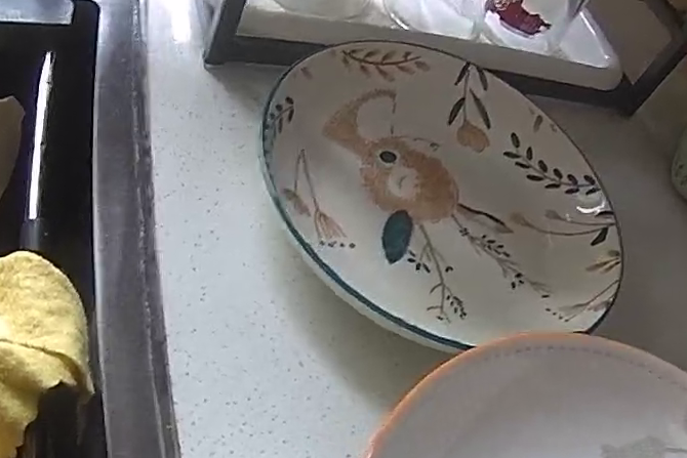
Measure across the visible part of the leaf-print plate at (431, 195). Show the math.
Actual span ~ 18.3 cm
Opposite edges: (285, 76), (593, 327)
Span in pixels = sqrt((593 - 285)**2 + (327 - 76)**2) = 397 px
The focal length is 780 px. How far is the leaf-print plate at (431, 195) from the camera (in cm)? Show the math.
Distance = focal length * actual span / span in pixels = 780 * 18.3 / 397 = 36.0 cm
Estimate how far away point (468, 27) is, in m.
0.455
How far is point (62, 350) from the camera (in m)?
0.264
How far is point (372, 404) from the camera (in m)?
0.309
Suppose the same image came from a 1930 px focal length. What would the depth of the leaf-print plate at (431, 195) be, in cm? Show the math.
Distance = focal length * actual span / span in pixels = 1930 * 18.3 / 397 = 89.0 cm
